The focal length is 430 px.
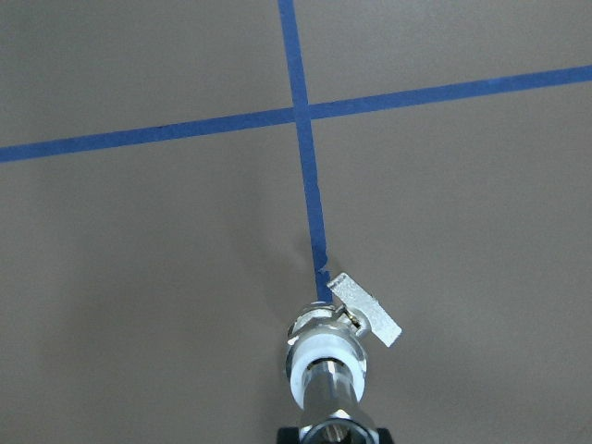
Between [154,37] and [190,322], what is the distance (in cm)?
19.2

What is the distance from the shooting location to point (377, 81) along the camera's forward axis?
0.279m

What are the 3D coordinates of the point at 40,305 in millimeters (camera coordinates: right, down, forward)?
(-176, 58, 293)

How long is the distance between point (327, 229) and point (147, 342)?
0.145 metres

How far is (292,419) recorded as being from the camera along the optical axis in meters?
0.288

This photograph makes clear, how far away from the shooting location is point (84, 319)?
292 mm

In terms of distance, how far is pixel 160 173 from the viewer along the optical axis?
0.939ft

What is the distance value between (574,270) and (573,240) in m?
0.019

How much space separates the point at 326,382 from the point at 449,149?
0.175 meters

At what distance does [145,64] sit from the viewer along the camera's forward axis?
0.933ft

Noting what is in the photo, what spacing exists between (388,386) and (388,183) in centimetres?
13.5

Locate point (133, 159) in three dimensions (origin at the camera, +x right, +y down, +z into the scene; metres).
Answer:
(-0.109, -0.041, 0.287)

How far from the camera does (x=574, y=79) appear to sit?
0.273m

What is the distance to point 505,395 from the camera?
282 millimetres

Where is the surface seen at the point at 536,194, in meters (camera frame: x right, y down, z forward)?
(0.156, -0.017, 0.277)

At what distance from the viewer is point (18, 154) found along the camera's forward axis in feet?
0.950

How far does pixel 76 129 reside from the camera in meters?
0.288

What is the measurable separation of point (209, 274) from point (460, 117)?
7.67 inches
